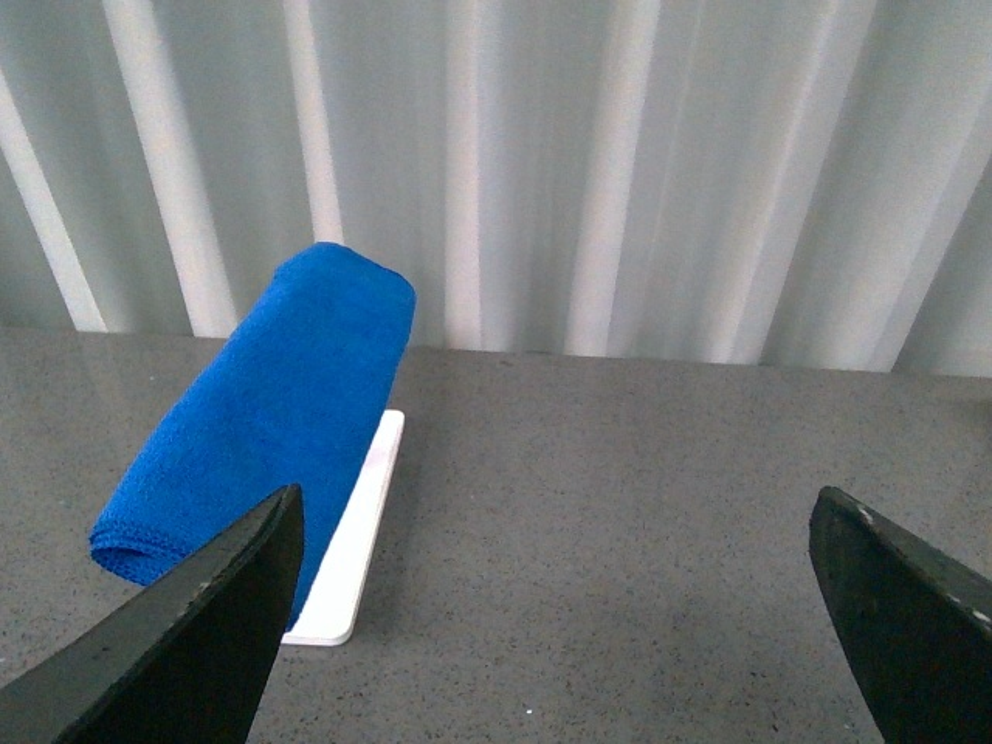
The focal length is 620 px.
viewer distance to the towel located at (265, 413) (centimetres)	34.2
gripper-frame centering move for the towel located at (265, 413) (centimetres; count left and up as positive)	(13.6, -11.7)
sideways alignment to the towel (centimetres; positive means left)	13.6
